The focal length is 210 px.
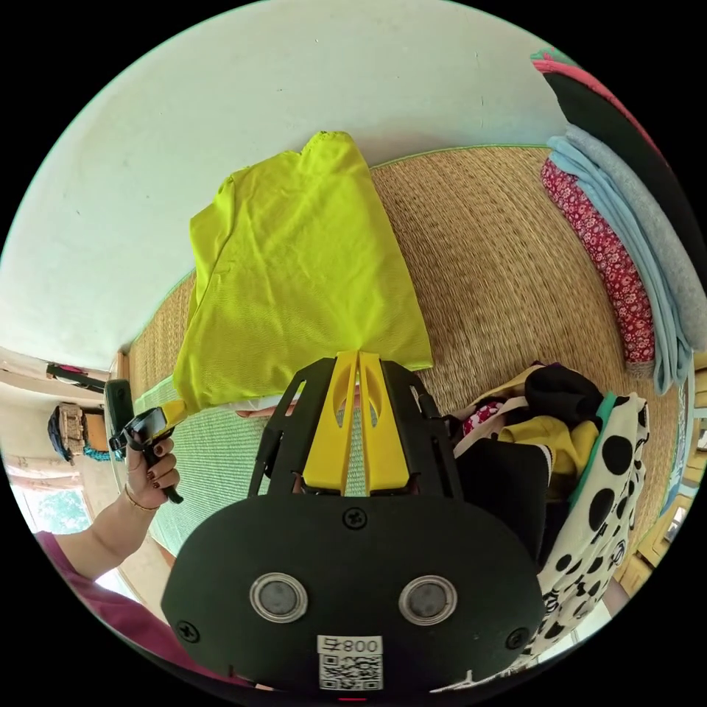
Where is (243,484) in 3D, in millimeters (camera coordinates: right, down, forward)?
(-248, 289, 383)

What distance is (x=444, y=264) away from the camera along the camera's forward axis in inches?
8.41

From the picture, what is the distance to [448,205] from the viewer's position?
0.707 feet

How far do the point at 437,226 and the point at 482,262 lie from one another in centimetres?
7.5

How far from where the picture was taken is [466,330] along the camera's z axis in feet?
0.657

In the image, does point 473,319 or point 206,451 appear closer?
point 473,319

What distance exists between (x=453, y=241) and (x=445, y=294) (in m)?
0.075

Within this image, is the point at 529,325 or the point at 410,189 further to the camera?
the point at 410,189

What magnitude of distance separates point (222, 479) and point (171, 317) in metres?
0.559

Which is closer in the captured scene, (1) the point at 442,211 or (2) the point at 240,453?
(1) the point at 442,211

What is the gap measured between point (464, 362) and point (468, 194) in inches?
9.55

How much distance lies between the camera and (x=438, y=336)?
21.0 cm

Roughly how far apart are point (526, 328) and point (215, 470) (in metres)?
0.677

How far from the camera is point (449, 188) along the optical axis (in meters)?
0.216

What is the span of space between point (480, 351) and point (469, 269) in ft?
0.319

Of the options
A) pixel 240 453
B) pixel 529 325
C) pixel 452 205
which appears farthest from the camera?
pixel 240 453

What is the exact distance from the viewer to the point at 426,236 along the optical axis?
0.224 m

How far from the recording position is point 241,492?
0.382 metres

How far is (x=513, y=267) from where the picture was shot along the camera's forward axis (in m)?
0.182

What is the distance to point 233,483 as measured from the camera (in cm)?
39.4

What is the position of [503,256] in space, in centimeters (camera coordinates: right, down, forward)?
(18.2, -12.3, 18.8)

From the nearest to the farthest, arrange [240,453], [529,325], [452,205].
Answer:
[529,325], [452,205], [240,453]

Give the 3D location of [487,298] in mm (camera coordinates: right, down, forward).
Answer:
(151, -67, 194)
